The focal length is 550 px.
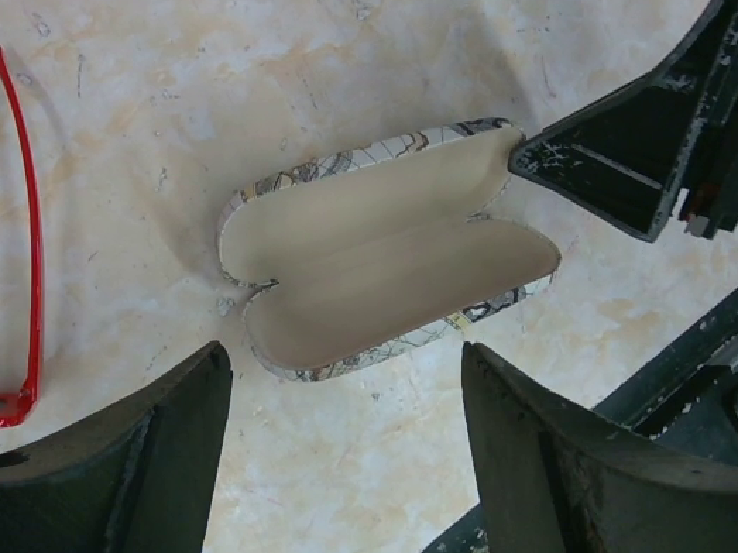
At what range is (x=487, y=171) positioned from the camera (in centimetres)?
28.3

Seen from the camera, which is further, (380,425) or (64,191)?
(380,425)

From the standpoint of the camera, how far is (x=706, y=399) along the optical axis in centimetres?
37.3

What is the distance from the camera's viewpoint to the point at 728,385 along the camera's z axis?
1.252ft

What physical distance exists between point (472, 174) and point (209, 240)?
13.3cm

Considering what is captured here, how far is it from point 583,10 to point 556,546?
358mm

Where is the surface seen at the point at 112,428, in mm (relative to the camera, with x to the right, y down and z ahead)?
(-42, 25, 87)

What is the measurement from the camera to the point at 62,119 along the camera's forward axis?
23.4cm

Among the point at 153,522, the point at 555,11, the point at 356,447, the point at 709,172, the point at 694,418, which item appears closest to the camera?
the point at 153,522

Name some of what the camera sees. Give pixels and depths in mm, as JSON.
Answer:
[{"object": "open case", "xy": [380, 253], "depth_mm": 285}, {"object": "table", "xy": [308, 33], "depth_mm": 281}, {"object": "sunglasses", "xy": [11, 405], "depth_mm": 194}]

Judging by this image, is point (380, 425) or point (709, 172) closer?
point (709, 172)

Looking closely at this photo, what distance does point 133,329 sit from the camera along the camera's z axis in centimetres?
24.1

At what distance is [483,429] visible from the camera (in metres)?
0.128

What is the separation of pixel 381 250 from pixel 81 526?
228 millimetres

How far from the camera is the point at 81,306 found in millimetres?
233

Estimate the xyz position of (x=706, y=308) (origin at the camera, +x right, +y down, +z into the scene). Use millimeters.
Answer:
(229, 22, 383)

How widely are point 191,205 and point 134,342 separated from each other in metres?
0.067

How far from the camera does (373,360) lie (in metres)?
0.229
